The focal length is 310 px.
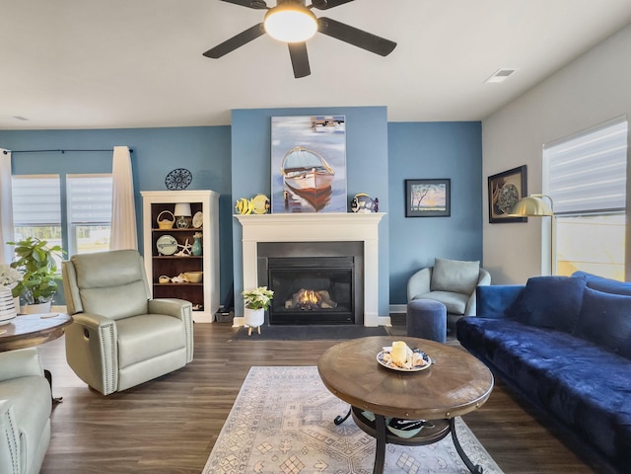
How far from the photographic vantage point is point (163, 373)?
2.53m

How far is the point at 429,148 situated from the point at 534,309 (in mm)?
2661

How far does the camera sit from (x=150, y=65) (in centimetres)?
283

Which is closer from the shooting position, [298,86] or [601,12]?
[601,12]

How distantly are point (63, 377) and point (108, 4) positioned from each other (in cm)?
290

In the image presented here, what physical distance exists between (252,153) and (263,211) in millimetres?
785

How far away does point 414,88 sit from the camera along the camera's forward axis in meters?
3.35

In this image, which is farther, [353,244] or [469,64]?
[353,244]

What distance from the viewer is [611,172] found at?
8.29 ft

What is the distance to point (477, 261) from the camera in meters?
4.21

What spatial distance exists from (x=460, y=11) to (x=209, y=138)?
11.6ft

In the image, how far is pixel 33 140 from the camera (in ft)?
15.0

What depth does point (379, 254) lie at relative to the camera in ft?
12.9

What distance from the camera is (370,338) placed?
2098mm

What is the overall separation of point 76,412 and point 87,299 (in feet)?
2.77

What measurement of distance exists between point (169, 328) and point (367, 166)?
9.38 feet

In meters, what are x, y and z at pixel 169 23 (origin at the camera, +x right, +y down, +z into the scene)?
(-1.06, -1.55, 2.24)

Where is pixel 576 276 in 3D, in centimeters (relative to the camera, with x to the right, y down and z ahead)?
(214, 33, 253)

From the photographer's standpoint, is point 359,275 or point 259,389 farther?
point 359,275

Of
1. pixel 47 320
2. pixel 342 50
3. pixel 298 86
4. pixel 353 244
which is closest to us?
pixel 47 320

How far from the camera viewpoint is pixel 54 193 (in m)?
4.60

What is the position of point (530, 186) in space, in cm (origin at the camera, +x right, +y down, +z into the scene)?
(243, -57, 348)

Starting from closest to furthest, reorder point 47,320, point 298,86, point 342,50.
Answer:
1. point 47,320
2. point 342,50
3. point 298,86
